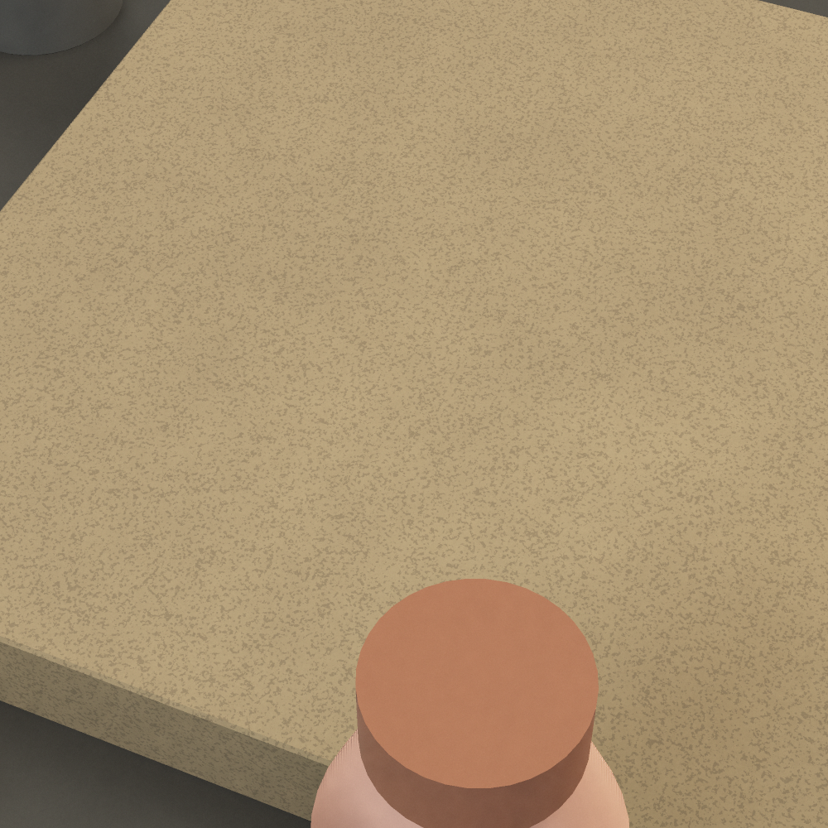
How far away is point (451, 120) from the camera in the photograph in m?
0.447

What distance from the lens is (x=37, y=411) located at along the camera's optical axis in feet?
1.274

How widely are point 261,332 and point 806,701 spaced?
0.143 m

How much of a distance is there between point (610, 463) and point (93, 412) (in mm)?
110

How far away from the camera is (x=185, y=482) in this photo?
376 millimetres

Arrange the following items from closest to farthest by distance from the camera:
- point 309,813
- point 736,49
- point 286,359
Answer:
point 309,813 → point 286,359 → point 736,49

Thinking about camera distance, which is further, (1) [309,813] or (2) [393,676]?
(1) [309,813]

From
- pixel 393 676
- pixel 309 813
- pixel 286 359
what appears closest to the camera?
pixel 393 676

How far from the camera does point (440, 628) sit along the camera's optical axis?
23.0cm

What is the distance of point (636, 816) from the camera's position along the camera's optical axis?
32.8cm

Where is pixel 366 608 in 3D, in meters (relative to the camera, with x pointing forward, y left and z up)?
(0.356, 0.009, -0.038)

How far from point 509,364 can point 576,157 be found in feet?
0.225

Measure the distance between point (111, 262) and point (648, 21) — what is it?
6.13 inches

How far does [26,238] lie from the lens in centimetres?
42.2

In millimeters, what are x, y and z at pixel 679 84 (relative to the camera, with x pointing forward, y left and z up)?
(456, -66, 82)

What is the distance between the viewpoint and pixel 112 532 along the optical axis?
0.368 metres

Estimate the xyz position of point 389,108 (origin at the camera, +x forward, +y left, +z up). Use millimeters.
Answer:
(450, 6, 75)

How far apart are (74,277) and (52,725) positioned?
104 millimetres

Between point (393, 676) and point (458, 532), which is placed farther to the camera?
point (458, 532)

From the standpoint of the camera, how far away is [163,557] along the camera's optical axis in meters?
0.364

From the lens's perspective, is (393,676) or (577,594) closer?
(393,676)

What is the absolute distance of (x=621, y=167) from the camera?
43.6cm
